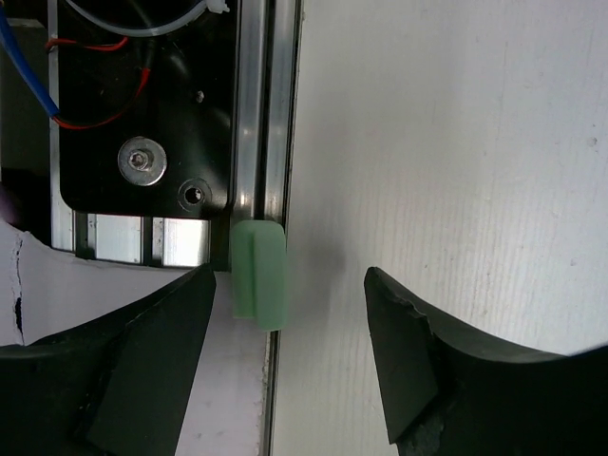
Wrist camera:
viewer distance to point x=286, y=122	159 mm
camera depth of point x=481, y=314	170 mm
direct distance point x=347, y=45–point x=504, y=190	93 mm
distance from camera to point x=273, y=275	152 mm
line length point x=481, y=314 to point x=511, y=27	125 mm
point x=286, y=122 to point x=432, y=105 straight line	63 mm
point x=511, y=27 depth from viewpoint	155 mm
